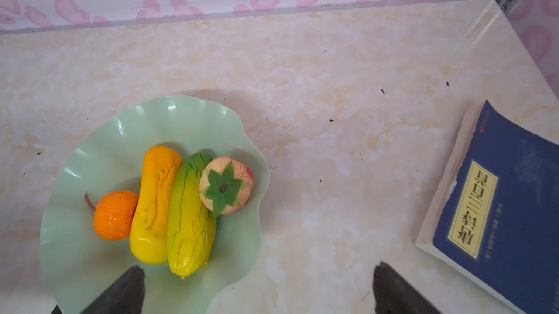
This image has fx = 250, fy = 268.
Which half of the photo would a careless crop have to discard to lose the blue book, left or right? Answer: right
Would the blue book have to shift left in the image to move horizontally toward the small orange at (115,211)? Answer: yes
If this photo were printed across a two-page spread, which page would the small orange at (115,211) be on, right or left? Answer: left
